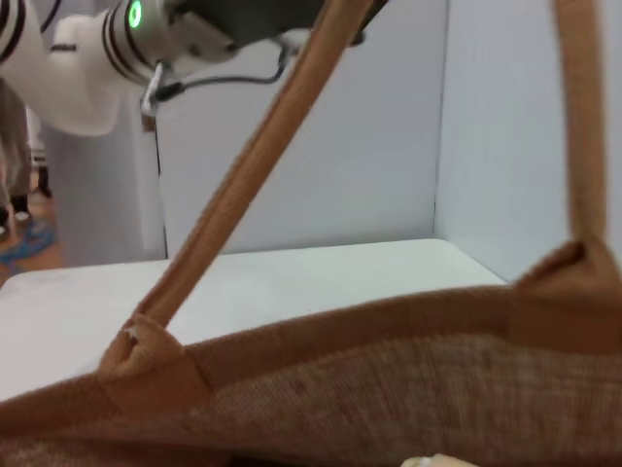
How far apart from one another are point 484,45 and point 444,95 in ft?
0.355

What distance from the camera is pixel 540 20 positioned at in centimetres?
57.3

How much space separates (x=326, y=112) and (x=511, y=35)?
0.230 meters

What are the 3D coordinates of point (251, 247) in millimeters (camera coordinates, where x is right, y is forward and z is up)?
(-88, 780, -17)

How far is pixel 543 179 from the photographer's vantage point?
59.5cm

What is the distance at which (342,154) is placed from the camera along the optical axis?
75.9cm

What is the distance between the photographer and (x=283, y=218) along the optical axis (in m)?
0.775

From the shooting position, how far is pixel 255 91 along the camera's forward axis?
28.91 inches

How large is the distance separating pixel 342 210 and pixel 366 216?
0.123 ft

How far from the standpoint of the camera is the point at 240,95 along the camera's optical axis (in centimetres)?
73.2

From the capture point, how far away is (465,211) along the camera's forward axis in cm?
75.0

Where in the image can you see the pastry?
(437, 461)

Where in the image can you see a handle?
(243,186)

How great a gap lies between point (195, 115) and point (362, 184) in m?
0.231

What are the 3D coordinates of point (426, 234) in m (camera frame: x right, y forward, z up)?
(0.155, 0.842, 0.000)

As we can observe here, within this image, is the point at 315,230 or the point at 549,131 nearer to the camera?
the point at 549,131

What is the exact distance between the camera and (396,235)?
2.729 feet
